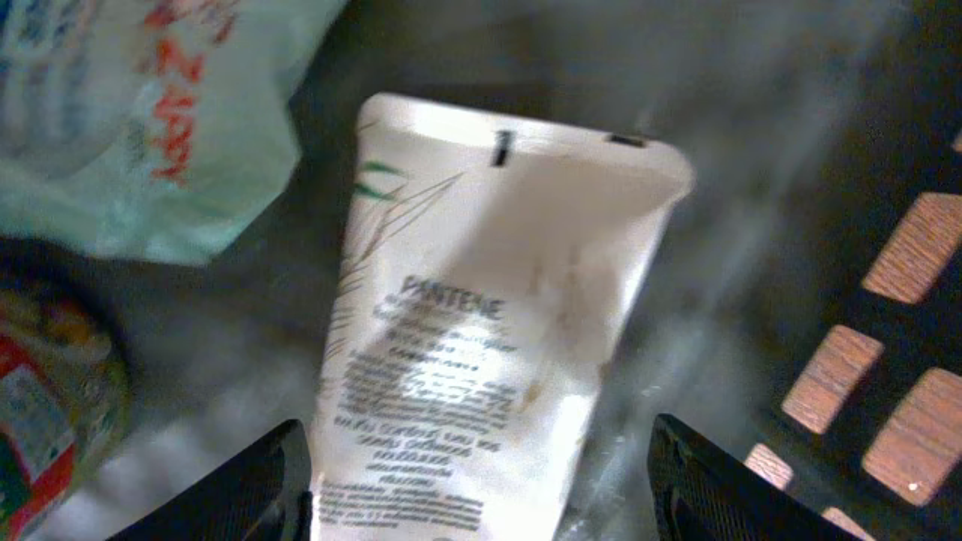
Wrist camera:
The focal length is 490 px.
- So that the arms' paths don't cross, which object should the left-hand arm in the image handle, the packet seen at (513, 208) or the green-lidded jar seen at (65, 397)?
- the green-lidded jar
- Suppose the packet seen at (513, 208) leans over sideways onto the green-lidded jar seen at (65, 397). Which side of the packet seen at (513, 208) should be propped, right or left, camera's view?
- left
